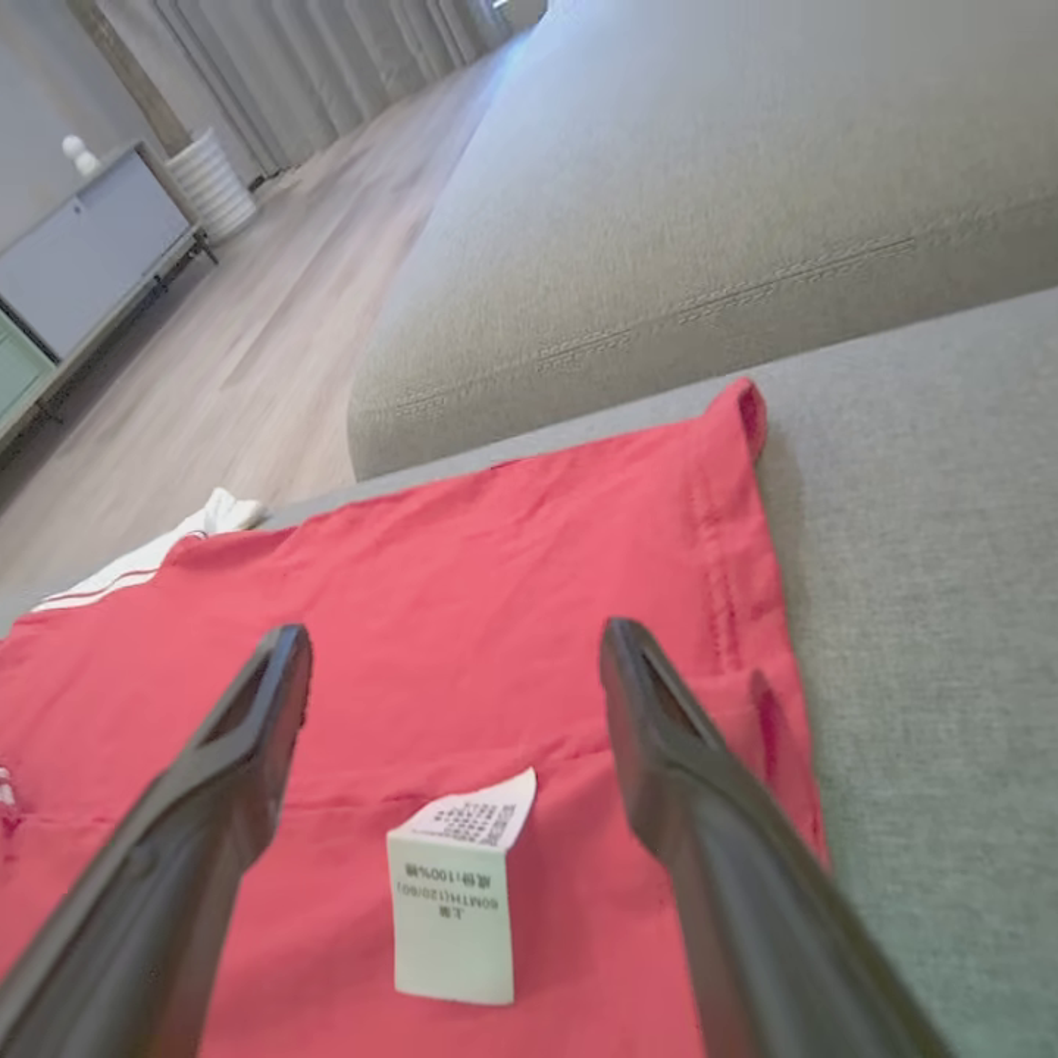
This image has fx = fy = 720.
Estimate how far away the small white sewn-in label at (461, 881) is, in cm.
14.8
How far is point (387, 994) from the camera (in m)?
0.157
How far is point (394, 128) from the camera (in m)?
2.877
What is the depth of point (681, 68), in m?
0.527
